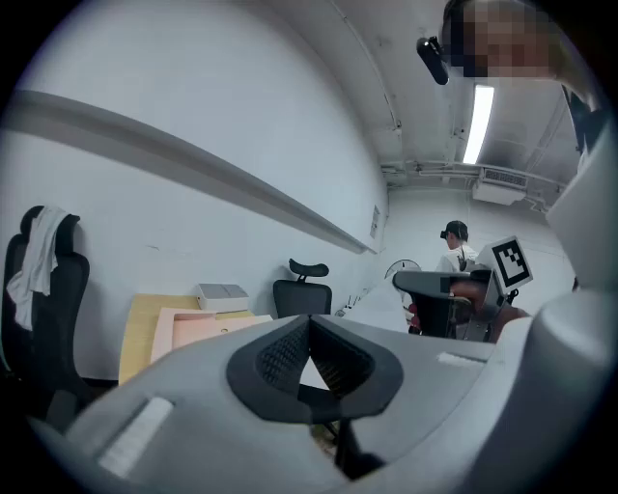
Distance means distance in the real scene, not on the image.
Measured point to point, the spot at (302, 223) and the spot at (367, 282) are 273 centimeters apart.
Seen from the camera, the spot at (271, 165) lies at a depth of 83 centimeters.
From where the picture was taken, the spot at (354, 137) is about 168 centimeters away.
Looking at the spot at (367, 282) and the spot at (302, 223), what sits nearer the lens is the spot at (302, 223).
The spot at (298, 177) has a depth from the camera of 103 centimeters.
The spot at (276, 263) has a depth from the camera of 120 centimeters.
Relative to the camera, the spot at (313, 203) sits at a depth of 121 centimeters.
